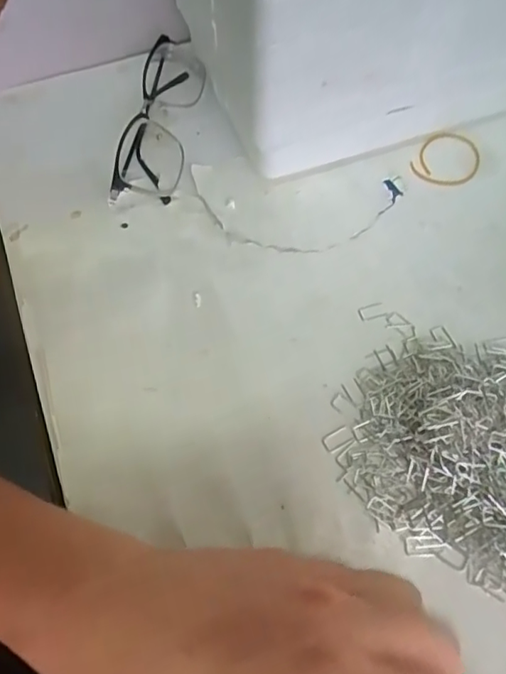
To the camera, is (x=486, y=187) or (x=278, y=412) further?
(x=486, y=187)

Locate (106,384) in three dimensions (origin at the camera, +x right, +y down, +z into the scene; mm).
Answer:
(-78, 25, 306)

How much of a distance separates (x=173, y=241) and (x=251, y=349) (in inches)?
3.50

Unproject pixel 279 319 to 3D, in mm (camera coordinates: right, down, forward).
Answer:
(15, -10, 323)

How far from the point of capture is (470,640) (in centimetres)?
24.7

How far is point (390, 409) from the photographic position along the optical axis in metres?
0.292

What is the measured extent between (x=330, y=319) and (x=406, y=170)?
12.7 centimetres

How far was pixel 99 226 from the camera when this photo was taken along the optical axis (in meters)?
0.355

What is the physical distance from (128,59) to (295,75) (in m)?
0.198

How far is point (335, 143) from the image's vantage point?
1.177 feet

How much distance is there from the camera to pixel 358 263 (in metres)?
0.343

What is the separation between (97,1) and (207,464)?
0.278m

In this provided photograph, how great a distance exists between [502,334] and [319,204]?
0.137m

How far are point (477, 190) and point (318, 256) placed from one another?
0.119 m

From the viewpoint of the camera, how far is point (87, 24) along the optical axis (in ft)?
1.198

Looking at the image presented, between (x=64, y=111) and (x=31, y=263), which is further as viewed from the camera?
(x=64, y=111)

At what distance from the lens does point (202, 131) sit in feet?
1.299

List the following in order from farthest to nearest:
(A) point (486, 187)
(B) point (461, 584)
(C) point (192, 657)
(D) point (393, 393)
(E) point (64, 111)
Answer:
1. (E) point (64, 111)
2. (A) point (486, 187)
3. (D) point (393, 393)
4. (B) point (461, 584)
5. (C) point (192, 657)

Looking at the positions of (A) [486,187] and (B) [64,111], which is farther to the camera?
(B) [64,111]

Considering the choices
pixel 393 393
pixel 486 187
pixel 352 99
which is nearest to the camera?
pixel 393 393

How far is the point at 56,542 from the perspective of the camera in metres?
0.212

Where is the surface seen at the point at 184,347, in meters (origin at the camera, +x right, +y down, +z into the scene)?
(-0.038, 0.006, 0.317)

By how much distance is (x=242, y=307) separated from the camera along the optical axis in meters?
0.328
